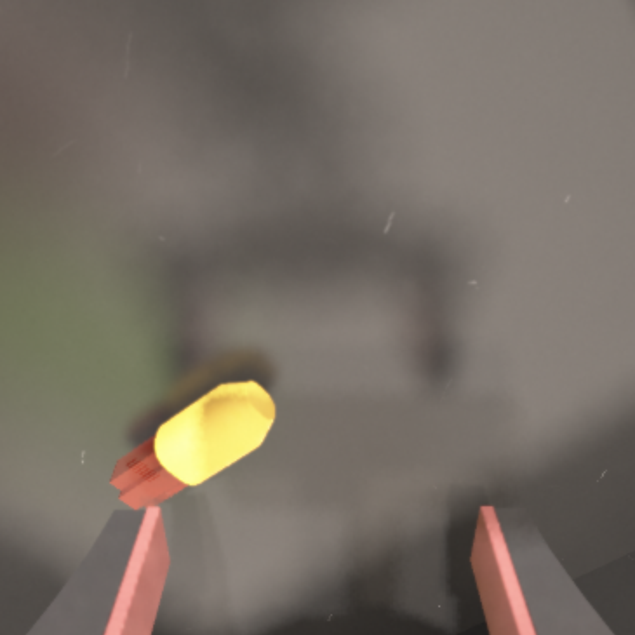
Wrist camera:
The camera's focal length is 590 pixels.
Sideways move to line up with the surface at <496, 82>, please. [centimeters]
Right by 3 cm

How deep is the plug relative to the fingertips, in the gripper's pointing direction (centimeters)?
1 cm

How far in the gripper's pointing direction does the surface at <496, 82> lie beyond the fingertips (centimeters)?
2 cm

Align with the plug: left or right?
Left

